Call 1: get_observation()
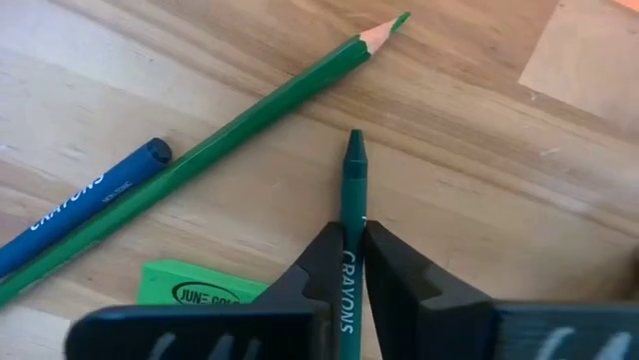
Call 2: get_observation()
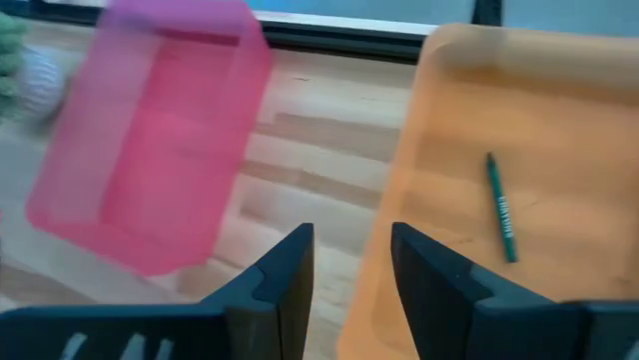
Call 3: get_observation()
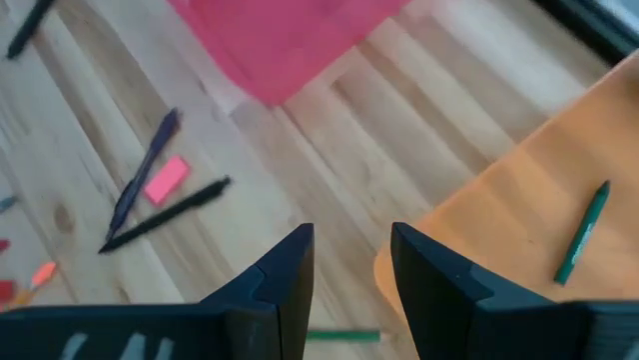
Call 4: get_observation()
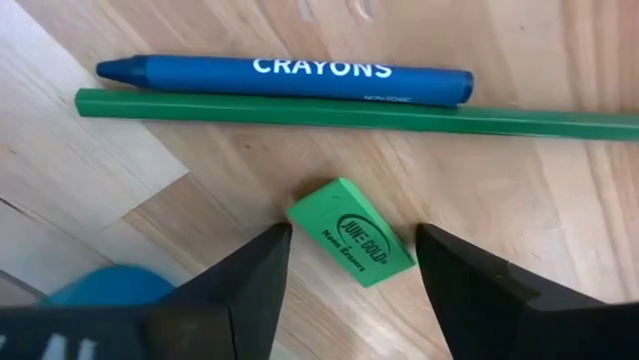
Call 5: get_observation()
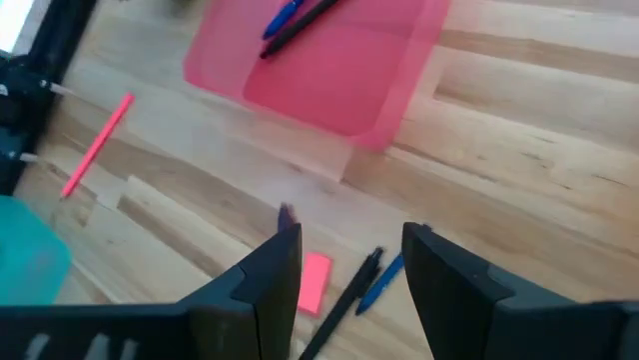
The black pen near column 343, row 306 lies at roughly 252 mm from the camera.
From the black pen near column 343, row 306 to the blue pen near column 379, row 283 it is 34 mm.
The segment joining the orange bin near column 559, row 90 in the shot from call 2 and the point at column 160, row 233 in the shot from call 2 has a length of 401 mm.
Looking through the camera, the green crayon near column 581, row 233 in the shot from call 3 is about 245 mm away.
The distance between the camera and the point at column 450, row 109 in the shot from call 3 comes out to 281 mm.
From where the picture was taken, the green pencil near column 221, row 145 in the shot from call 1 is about 93 mm away.
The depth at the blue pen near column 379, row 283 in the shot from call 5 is 245 mm.
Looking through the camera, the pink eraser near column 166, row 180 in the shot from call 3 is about 309 mm away.
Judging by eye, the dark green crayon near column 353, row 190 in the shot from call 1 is 97 mm from the camera.
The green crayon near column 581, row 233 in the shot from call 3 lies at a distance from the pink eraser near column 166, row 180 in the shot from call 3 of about 355 mm.
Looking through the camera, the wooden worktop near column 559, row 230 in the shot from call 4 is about 103 mm away.
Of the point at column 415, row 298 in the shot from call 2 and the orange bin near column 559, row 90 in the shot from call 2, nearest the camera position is the point at column 415, row 298 in the shot from call 2.
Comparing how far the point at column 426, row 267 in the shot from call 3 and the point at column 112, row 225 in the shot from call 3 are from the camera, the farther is the point at column 112, row 225 in the shot from call 3.
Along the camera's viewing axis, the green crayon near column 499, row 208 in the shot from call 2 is 257 mm out.
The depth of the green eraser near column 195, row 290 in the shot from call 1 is 104 mm.
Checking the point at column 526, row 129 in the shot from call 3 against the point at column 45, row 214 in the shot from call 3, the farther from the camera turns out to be the point at column 45, row 214 in the shot from call 3.
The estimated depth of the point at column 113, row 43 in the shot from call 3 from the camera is 347 mm.
